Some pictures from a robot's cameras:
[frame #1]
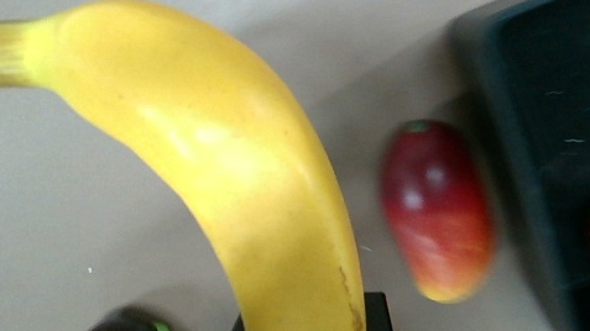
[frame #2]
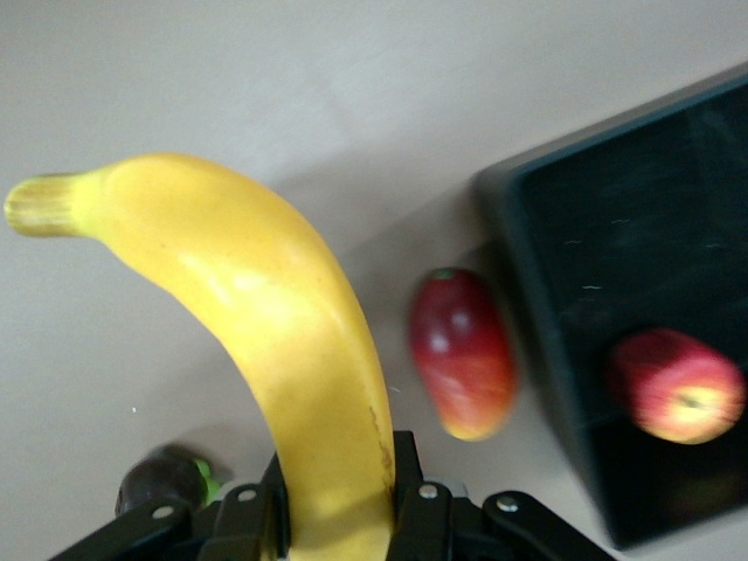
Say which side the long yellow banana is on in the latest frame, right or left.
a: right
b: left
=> b
